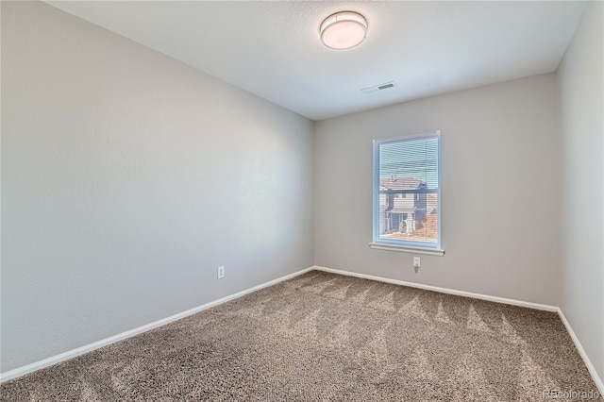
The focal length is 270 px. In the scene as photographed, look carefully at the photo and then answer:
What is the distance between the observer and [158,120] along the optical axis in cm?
242

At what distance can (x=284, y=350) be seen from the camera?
2.02m

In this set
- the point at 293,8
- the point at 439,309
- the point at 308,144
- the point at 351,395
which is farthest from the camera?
the point at 308,144

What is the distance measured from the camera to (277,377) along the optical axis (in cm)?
171

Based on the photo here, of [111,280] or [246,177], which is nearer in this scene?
[111,280]

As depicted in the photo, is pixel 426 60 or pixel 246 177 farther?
pixel 246 177

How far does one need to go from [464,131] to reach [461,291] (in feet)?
6.12

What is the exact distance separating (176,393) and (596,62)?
3.21 m

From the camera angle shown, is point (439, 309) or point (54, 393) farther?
point (439, 309)

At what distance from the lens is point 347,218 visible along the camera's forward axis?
407 centimetres

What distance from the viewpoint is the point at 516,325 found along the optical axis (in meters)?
2.39

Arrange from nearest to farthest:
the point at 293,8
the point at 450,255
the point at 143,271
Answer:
the point at 293,8, the point at 143,271, the point at 450,255

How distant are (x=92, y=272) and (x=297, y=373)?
1.68 meters

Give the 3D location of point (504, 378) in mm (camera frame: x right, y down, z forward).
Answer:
(1263, 1110, 1684)

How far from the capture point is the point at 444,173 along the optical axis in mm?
3283

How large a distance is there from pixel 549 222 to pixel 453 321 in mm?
1417

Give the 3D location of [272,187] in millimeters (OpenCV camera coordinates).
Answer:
(-400, -184, 3631)

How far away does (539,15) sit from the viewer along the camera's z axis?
1896mm

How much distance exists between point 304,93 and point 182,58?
4.57 feet

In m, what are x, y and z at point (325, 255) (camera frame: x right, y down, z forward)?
(0.37, 0.87, 4.31)

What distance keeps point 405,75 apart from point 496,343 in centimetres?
254

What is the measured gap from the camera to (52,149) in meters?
1.85

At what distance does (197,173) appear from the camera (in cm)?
274
